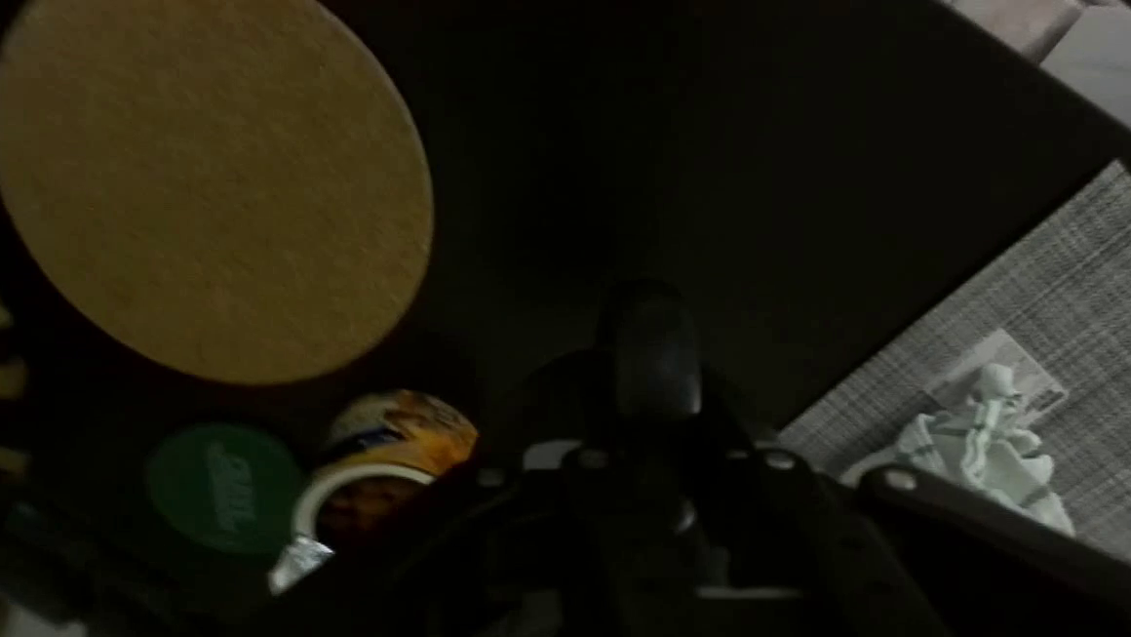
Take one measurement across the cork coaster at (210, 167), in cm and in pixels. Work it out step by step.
Actual size ~ 18.5 cm
Edges: (0, 192), (430, 192)
Size in the image = 430 - 0 = 430 px
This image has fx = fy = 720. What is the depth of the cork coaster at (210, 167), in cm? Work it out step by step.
Depth = focal length * actual size / size in the image = 720 * 18.5 / 430 = 31.0 cm
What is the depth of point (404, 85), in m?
0.29
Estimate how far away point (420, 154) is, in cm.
30.1
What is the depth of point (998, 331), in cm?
34.1
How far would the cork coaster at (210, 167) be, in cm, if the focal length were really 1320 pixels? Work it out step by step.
Depth = focal length * actual size / size in the image = 1320 * 18.5 / 430 = 56.8 cm
